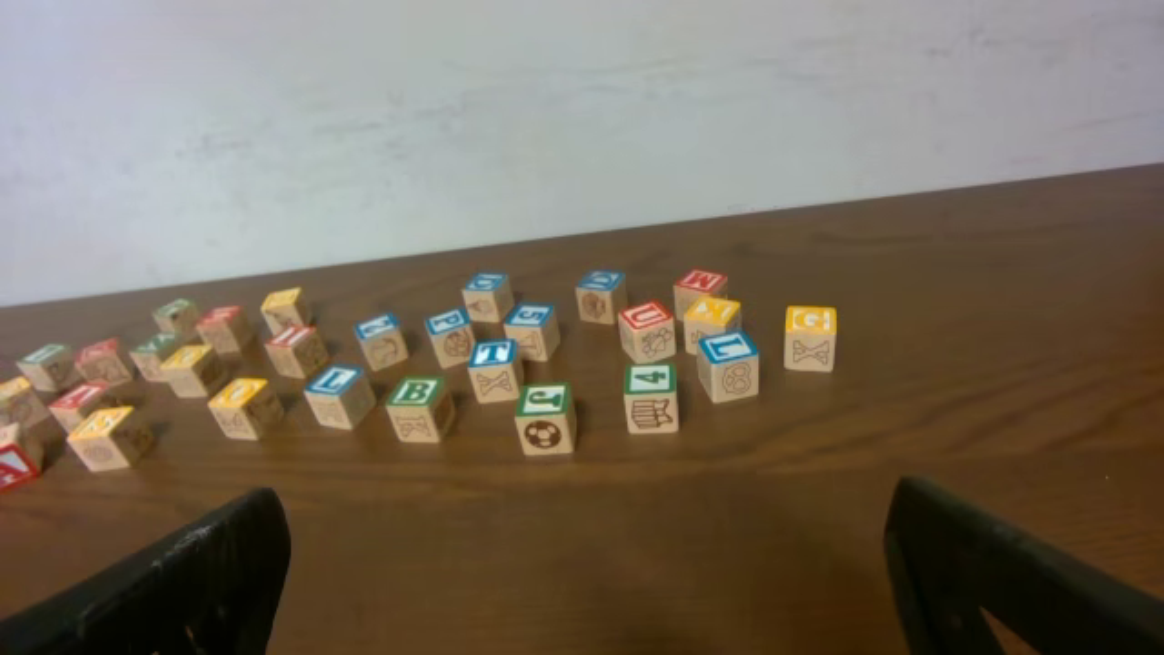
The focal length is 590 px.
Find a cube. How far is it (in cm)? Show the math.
Location: (419, 406)
Opposite edges: (386, 410), (453, 410)
Size in the image = 453 - 386 = 67 px
Physical size ≈ 4.1 cm
Distance = focal length × physical size / size in the image = 590 × 4.1 / 67 = 36.1 cm
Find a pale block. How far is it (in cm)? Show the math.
Location: (531, 321)
Opposite edges: (504, 332), (559, 332)
Size in the image = 559 - 504 = 55 px
Physical size ≈ 4.0 cm
Distance = focal length × physical size / size in the image = 590 × 4.0 / 55 = 42.9 cm
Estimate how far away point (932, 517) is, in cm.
8.1
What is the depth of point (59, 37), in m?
0.545
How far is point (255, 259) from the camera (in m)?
0.654
